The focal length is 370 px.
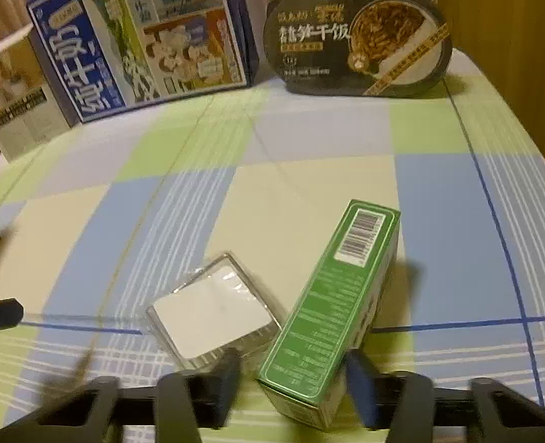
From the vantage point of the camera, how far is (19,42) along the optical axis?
414 millimetres

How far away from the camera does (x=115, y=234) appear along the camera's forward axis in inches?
12.87

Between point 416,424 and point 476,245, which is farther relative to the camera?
point 476,245

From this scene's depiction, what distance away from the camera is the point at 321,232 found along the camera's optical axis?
27.8 cm

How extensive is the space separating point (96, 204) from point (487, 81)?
489 millimetres

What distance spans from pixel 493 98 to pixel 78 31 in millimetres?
534

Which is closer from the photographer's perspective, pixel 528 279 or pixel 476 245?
pixel 528 279

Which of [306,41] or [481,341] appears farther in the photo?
[306,41]

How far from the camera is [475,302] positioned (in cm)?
21.1

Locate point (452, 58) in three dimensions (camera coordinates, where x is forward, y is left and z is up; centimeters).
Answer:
(46.5, -25.4, 24.3)

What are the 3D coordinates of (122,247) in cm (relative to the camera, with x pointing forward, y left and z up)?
(31.2, 13.1, -2.1)

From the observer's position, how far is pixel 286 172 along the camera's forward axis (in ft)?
1.11

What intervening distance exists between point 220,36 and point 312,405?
0.43m

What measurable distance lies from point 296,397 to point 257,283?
11.9 cm

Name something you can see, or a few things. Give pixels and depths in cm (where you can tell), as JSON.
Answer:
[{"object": "clear plastic case", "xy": [215, 312]}, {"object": "green carton", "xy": [331, 309], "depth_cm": 16.8}]

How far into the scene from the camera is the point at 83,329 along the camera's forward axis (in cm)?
25.7

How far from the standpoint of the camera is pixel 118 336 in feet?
0.81

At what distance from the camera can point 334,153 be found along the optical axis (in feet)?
1.13
